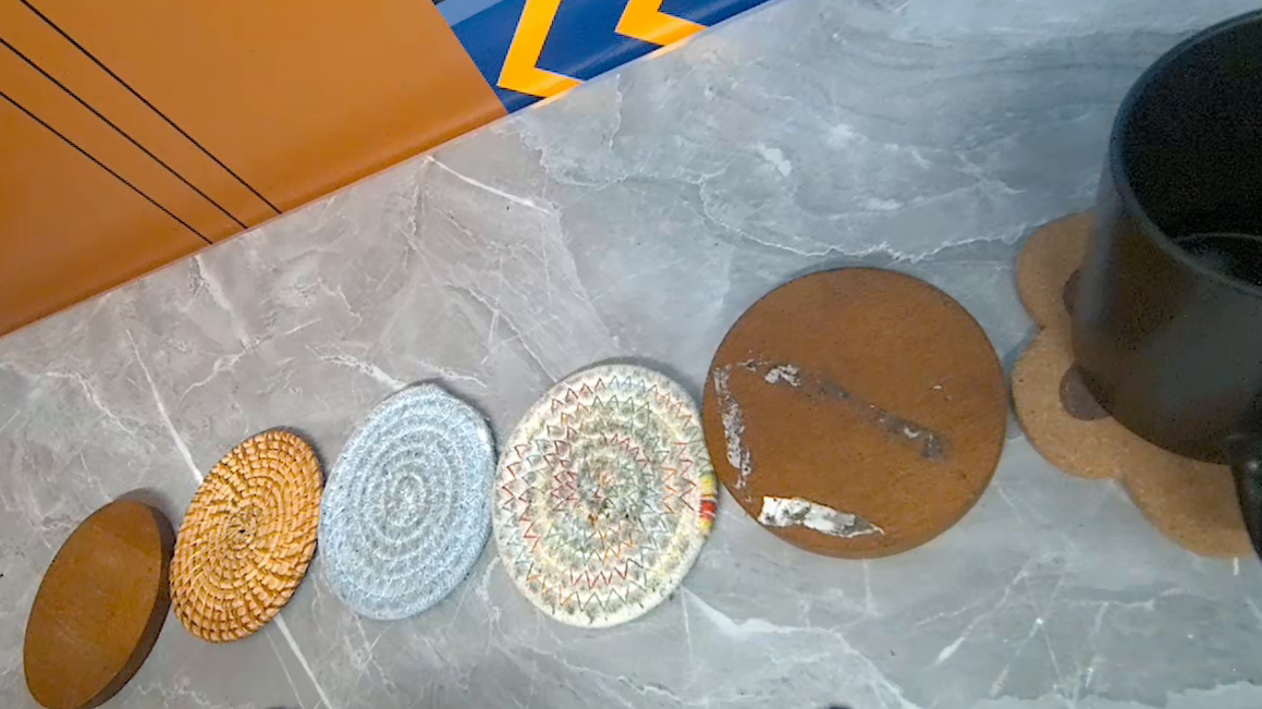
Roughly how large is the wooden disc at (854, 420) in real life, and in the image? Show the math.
Actual span ≈ 10.8 cm
Edges: (836, 556), (875, 269)
Span in pixels = √((875 − 836)² + (556 − 269)²) = 290 px
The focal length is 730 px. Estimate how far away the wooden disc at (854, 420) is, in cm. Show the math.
Depth = focal length × actual span ÷ span in pixels = 730 × 10.8 ÷ 290 = 27.2 cm
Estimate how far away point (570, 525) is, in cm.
31.4
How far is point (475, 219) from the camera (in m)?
0.436
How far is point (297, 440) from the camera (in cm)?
41.3
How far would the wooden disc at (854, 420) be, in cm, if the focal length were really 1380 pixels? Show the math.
Depth = focal length × actual span ÷ span in pixels = 1380 × 10.8 ÷ 290 = 51.4 cm
